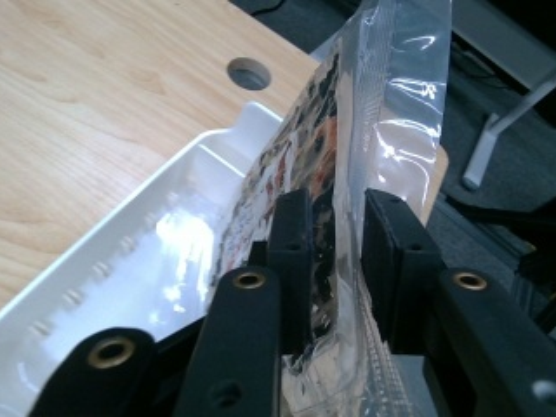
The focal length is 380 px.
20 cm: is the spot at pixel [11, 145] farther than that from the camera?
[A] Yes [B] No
[A]
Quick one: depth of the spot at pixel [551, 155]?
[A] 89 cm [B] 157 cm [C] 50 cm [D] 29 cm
[B]
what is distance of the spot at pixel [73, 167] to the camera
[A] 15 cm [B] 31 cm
[B]
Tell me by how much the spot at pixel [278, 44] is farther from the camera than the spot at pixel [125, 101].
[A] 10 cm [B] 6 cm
[A]
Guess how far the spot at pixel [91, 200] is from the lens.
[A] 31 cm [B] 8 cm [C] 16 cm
[A]
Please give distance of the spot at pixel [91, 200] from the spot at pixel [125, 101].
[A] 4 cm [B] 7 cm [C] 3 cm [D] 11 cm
[D]
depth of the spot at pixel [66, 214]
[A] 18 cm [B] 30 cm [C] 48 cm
[B]
